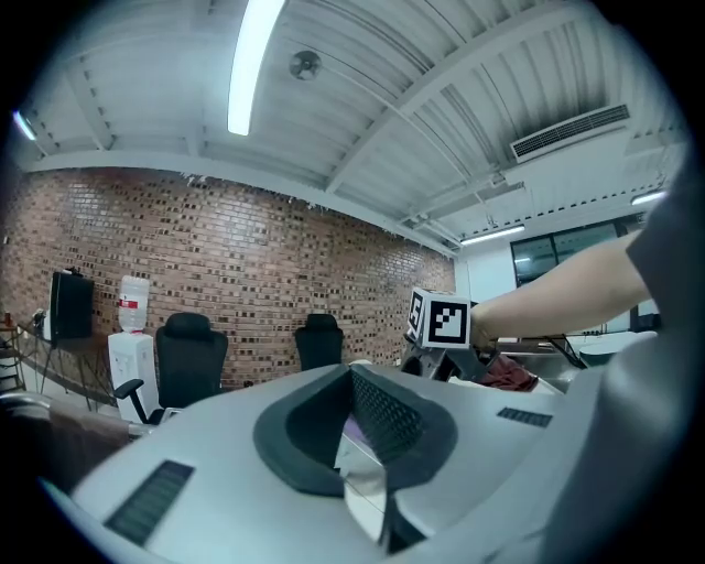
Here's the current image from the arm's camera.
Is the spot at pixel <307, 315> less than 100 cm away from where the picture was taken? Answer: No
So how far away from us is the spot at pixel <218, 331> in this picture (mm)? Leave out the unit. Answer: 1414
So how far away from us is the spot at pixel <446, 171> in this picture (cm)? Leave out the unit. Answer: 215.3
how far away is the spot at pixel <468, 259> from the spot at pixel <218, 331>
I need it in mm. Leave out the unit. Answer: 5209
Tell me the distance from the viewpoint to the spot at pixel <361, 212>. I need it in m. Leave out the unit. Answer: 2.771
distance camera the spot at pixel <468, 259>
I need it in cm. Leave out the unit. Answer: 395.7
